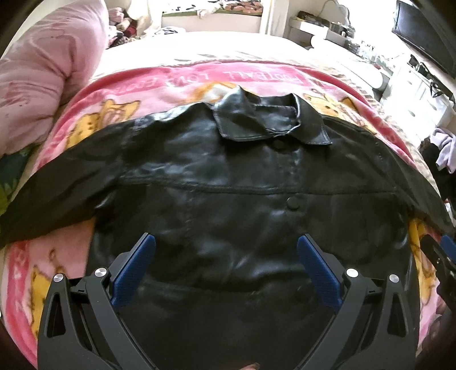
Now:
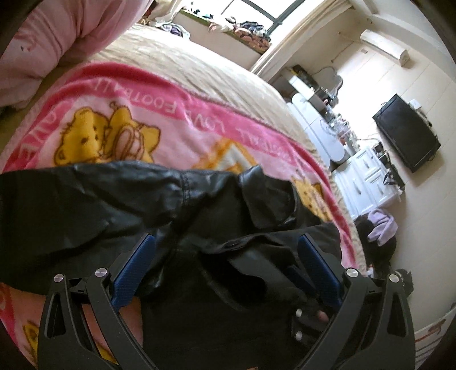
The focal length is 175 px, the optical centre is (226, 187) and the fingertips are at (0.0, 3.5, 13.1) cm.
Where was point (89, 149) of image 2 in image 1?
[83, 135]
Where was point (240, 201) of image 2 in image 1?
[214, 121]
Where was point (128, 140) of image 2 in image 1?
[109, 117]
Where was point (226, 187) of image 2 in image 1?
[192, 114]
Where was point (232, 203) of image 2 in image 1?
[203, 125]
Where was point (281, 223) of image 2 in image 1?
[278, 134]
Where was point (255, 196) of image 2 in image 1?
[231, 111]
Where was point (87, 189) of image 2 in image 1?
[74, 157]
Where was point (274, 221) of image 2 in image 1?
[265, 133]
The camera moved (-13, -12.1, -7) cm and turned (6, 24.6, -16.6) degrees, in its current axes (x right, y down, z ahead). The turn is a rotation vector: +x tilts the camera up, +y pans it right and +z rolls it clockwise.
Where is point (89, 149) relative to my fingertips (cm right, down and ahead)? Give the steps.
Same point in image 1: (83, 135)
Lens distortion: too large to triangulate
Depth ≈ 20.6 cm
Right of the camera ≈ -21.3 cm
Down from the camera ≈ -5.8 cm
Offset = (right, down, depth) - fingertips = (-21.3, -5.8, 20.6) - (0.0, 3.5, 13.1) = (-21.3, -9.3, 7.5) cm
Would closing now pinch that exact spot? no
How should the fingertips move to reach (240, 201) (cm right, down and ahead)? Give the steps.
Same point in image 1: (214, 121)
Lens distortion: small
Corrected for the turn = (214, 121) rotated by (-6, -24.6, 16.6) degrees = (154, 123)
Disparity in x = 154 - 240 = -86 px
Pixels from centre = 154 - 226 = -72 px
Depth = (focal length * move right - pixels from centre * move ahead) / disparity = (175 * (-13) - (-72) * (-7)) / (-86) = (-2275 - 504) / (-86) = -2779 / (-86) = 32.3 cm
Right of the camera = (x - centre x) * depth / focal length = (240 - 226) * 32.3 / 175 = 2.6 cm
Down from the camera = (y - centre y) * depth / focal length = (201 - 187) * 32.3 / 175 = 2.6 cm
Offset = (right, down, depth) - fingertips = (2.6, 2.6, 32.3) - (0.0, 3.5, 13.1) = (2.6, -0.9, 19.2) cm
Would closing now pinch that exact spot? no
